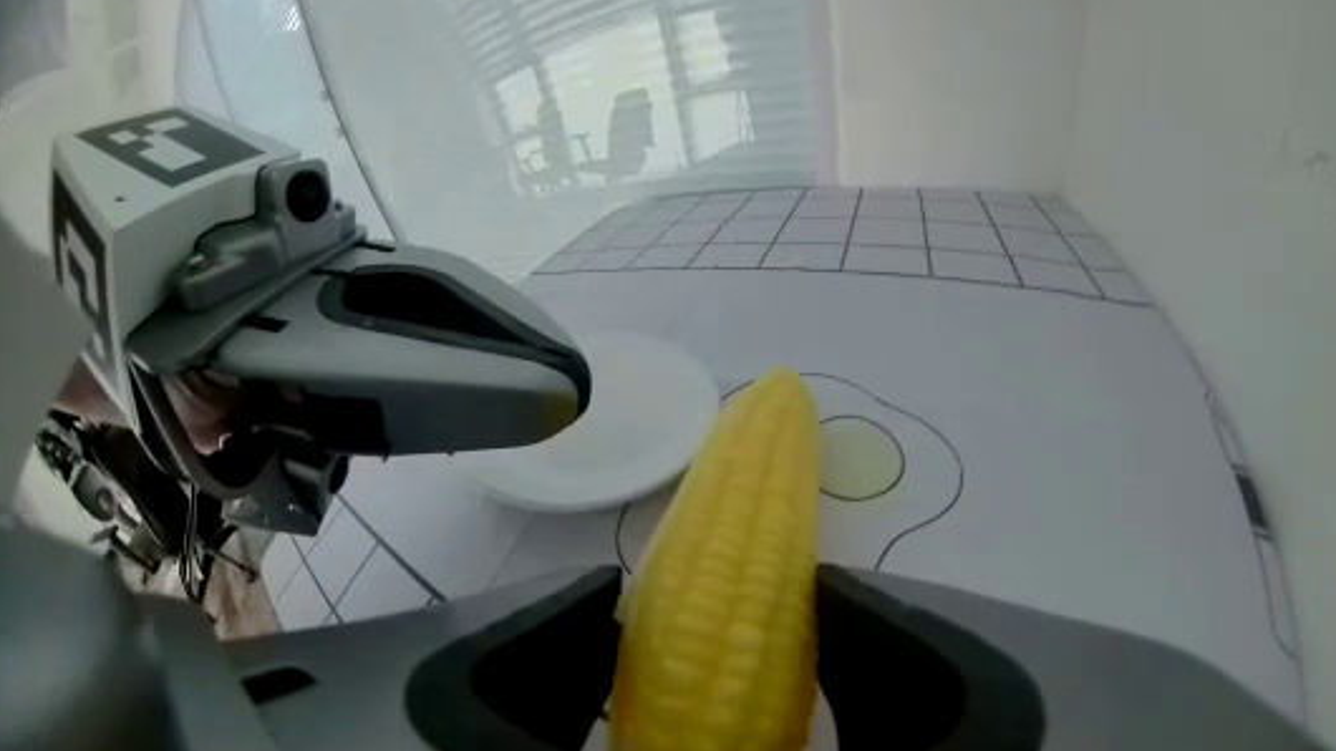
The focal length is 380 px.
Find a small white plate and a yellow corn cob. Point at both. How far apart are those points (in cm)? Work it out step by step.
Small white plate: at (654, 399), depth: about 20.4 cm
Yellow corn cob: at (714, 656), depth: about 6.7 cm
Offset in the image plane: about 5.7 cm
Depth offset = 20.4 - 6.7 = 13.7 cm
Distance = sqrt(offset in the image plane^2 + depth offset^2) = sqrt(5.7^2 + 13.7^2) = 14.8 cm
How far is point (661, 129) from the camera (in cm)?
47.0
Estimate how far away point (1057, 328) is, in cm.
18.8
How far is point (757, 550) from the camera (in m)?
0.088
